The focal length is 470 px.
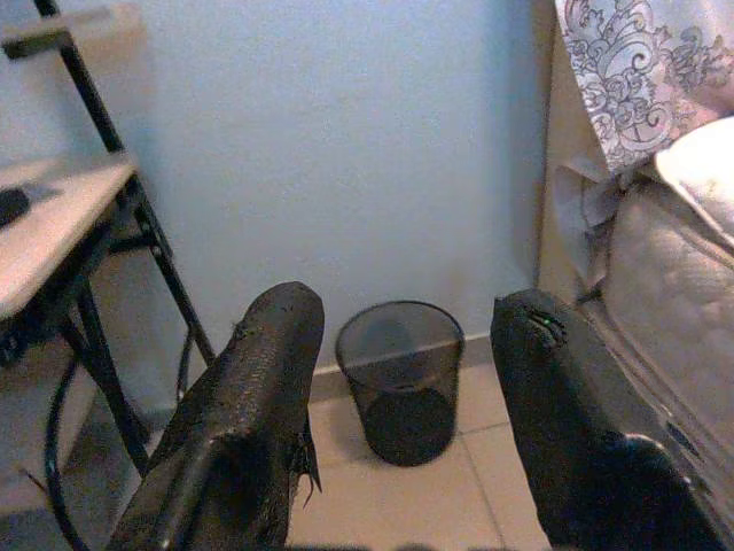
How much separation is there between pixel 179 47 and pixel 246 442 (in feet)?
2.70

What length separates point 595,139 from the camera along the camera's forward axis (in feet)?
2.21

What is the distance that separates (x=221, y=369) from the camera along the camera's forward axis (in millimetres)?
68

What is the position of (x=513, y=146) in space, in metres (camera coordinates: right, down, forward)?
(0.269, -0.246, 0.888)

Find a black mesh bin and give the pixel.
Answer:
[399,378]

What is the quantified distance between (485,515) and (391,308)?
43.5 cm

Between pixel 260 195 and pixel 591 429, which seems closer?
pixel 591 429

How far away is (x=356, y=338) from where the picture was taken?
1.04m

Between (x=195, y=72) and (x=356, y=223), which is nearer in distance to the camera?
(x=195, y=72)

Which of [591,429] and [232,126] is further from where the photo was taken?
[232,126]

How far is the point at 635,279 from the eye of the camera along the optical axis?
713 mm

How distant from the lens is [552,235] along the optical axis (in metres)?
0.90

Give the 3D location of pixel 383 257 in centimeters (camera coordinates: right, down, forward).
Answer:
(2.4, -3.7, 95.6)

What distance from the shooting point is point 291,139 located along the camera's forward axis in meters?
0.83

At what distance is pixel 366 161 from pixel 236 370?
2.711ft

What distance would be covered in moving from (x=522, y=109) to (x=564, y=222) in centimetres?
23.1

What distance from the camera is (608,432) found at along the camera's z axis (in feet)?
0.19

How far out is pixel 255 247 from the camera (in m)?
0.91
